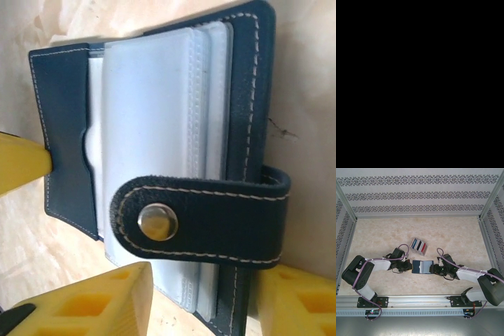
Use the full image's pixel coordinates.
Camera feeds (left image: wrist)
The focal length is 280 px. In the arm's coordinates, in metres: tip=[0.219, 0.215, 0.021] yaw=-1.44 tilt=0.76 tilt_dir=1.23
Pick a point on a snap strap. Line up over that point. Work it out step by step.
Snap strap: at (203, 220)
Spot straight below the gripper: (204, 275)
Gap right in the picture: about 0.016 m
Gap up in the picture: about 0.027 m
Picture right, in the arm's axes = (cos(yaw), sin(yaw)) = (cos(-1.44), sin(-1.44)) = (0.130, -0.991)
Picture up, in the arm's axes = (-sin(yaw), cos(yaw)) = (0.991, 0.130)
Move = gap right * picture right + gap up * picture up = 0.016 * (0.130, -0.991) + 0.027 * (0.991, 0.130) = (0.029, -0.012) m
Goal = tip + move = (0.219, 0.215) + (0.029, -0.012) = (0.248, 0.203) m
Length of the move = sqrt(0.029^2 + (-0.012)^2) = 0.031 m
Lined up already (within 0.02 m)? 0.031 >= 0.02, so no
